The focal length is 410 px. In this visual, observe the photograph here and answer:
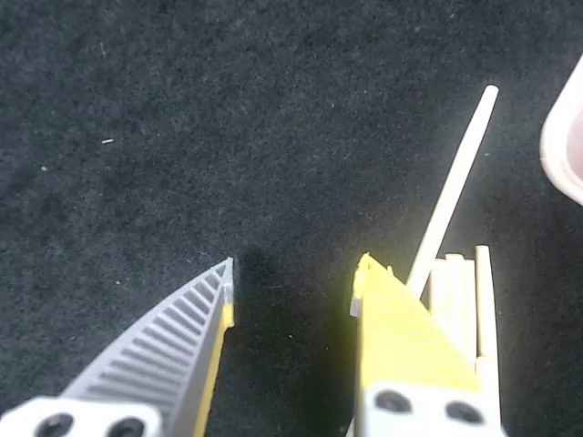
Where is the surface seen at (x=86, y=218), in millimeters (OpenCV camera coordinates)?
(-60, 2, 128)

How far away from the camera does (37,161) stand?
12.5 cm

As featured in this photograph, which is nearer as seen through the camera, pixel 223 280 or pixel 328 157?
pixel 223 280

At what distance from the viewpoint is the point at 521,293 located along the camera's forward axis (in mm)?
143

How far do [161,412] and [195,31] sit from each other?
0.348 ft

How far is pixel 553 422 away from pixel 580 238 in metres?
0.067

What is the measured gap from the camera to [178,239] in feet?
0.428

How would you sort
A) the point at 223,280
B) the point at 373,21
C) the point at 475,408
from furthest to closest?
the point at 373,21
the point at 223,280
the point at 475,408

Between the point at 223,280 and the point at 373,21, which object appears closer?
the point at 223,280

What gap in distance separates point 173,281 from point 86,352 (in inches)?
1.36

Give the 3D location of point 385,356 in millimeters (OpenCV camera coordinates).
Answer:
(22, 30, 87)

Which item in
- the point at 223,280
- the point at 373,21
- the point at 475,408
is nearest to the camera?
the point at 475,408

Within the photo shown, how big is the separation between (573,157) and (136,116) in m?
0.142

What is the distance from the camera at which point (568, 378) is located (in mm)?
147

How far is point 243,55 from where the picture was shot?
0.130m

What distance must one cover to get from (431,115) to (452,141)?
0.011 meters

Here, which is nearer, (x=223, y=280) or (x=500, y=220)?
(x=223, y=280)

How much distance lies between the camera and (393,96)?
0.135 meters

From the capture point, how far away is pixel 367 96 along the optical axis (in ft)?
0.440

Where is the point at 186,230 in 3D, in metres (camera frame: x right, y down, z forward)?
(-0.030, 0.006, 0.131)

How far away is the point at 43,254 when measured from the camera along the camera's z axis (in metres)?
0.127

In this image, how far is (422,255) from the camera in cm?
13.5

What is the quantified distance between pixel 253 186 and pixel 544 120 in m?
0.101
